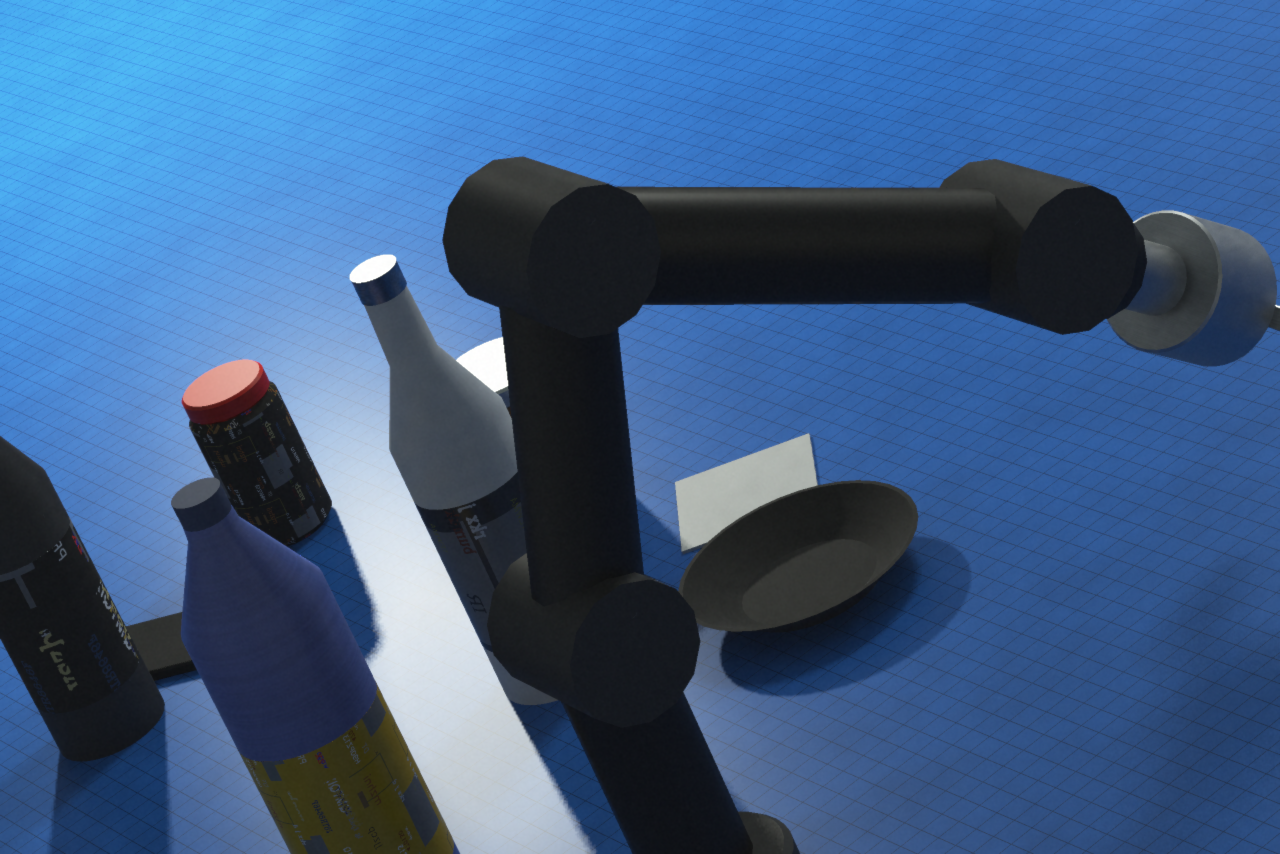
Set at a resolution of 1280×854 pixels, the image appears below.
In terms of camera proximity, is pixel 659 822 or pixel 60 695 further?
pixel 60 695

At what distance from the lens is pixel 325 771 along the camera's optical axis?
2661mm

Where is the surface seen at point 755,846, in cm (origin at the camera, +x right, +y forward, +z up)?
(6.5, 262.5, -23.4)

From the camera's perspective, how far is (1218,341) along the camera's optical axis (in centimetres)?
267.2

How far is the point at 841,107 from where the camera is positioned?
3511 mm

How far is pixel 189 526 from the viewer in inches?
103.17

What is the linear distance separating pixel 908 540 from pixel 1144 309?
0.29 m

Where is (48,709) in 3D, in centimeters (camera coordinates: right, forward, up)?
(-38.7, 307.2, -18.5)

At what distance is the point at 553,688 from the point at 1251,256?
19.09 inches

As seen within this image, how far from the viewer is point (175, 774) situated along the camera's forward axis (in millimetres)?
3025

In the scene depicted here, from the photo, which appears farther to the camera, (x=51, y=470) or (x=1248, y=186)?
(x=51, y=470)

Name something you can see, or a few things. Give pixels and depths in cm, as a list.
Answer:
- jar [256, 451]: 320.0 cm
- plate [800, 557]: 294.8 cm

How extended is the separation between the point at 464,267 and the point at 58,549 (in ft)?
2.04

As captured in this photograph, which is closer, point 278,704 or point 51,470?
point 278,704

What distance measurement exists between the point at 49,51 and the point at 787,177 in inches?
41.76

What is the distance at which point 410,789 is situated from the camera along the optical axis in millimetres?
2698

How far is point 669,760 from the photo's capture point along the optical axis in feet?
8.41

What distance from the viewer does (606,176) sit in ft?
11.70
